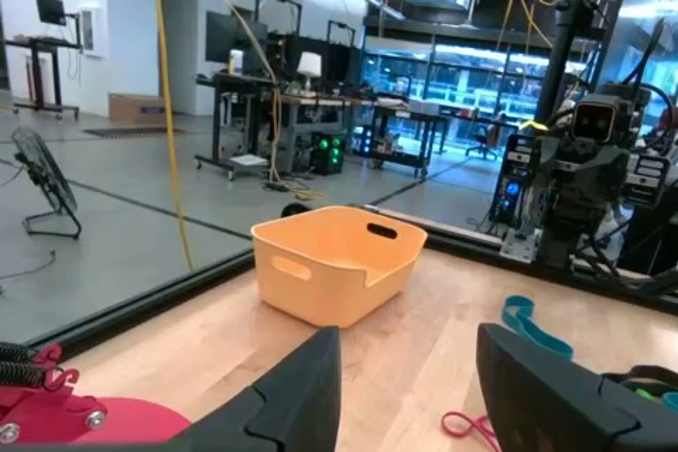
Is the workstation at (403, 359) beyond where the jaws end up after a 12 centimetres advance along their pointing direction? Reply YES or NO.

YES

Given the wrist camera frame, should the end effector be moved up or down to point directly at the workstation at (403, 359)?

down

